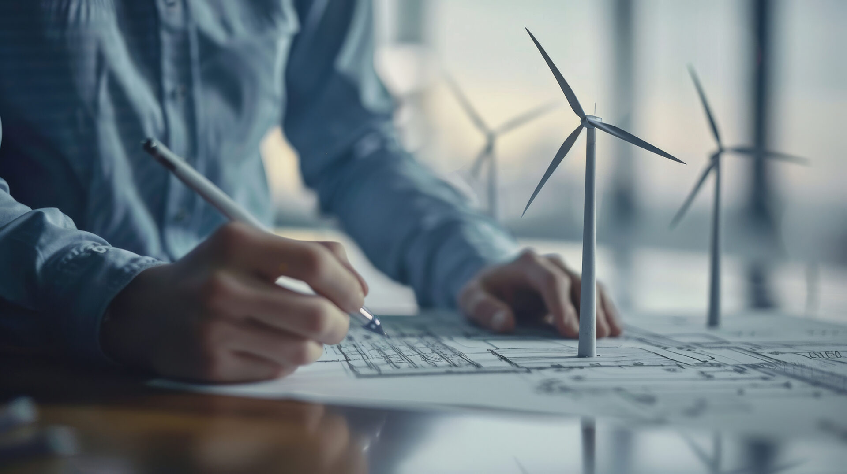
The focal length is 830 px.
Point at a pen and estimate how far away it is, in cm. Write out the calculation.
Location: (229, 207)
Opposite edges: (146, 139), (384, 333)
Apparent size = sqrt((384 - 146)^2 + (333 - 139)^2) = 307 px
Real size: about 13.8 cm
Distance = focal length * real size / apparent size = 830 * 13.8 / 307 = 37.3 cm
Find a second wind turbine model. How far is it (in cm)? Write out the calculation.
Location: (590, 201)
Opposite edges: (529, 31), (592, 356)
Apparent size = sqrt((592 - 529)^2 + (356 - 31)^2) = 331 px
Real size: about 15.9 cm
Distance = focal length * real size / apparent size = 830 * 15.9 / 331 = 39.9 cm
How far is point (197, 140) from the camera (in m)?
0.568
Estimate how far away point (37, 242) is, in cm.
38.5
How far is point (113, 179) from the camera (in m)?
0.518
